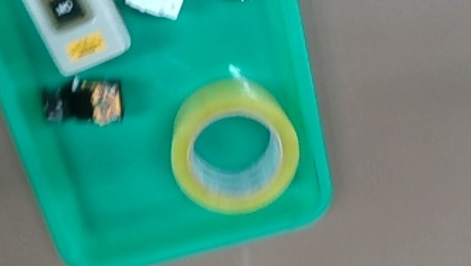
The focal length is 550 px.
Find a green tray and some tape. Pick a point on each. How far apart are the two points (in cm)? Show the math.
Green tray: pixel (114, 206), depth ≈ 53.6 cm
Tape: pixel (247, 189), depth ≈ 50.0 cm
Offset in the image plane ≈ 13.0 cm
Depth offset = 53.6 - 50.0 = 3.6 cm
Distance = √(offset in the image plane² + depth offset²) = √(13.0² + 3.6²) = 13.5 cm
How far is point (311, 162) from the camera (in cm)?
51.3
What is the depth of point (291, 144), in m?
0.476
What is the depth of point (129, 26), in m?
0.476
